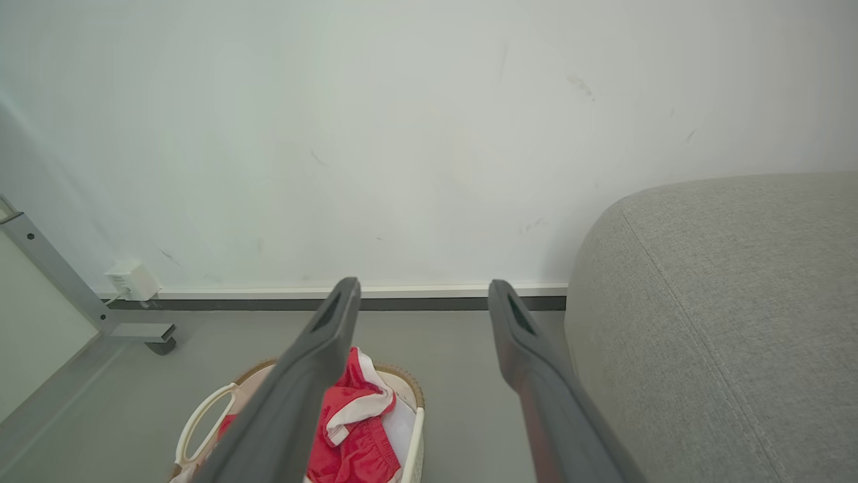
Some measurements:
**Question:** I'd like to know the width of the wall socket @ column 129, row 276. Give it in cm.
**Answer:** 11.5 cm.

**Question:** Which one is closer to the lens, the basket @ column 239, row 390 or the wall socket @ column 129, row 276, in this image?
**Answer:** The basket.

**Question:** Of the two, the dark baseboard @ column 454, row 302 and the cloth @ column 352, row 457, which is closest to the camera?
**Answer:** The cloth.

